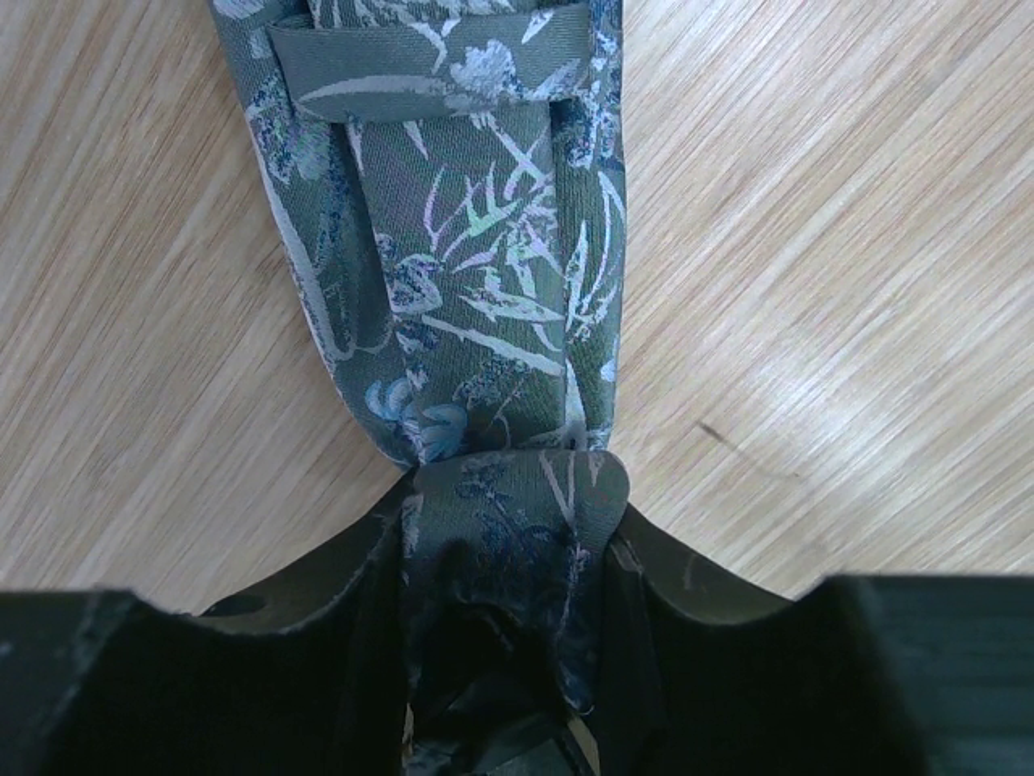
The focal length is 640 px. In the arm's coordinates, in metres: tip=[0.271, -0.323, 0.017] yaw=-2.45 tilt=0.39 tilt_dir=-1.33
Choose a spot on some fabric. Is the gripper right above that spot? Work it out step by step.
Fabric: at (437, 136)
Spot straight below the gripper: (504, 469)
Gap right in the image ≈ -0.013 m
Gap up in the image ≈ 0.076 m
Image right, in the arm's axes = (cos(yaw), sin(yaw)) = (cos(-2.45), sin(-2.45)) = (-0.770, -0.638)
Image up, in the arm's axes = (-sin(yaw), cos(yaw)) = (0.638, -0.770)
Move = gap right × image right + gap up × image up = -0.013 × (-0.770, -0.638) + 0.076 × (0.638, -0.770) = (0.058, -0.050) m
Goal = tip + move = (0.271, -0.323) + (0.058, -0.050) = (0.329, -0.373) m
Length of the move = √(0.058² + (-0.050)²) = 0.077 m
Lined up (within 0.02 m)? 0.077 ≥ 0.02, so no
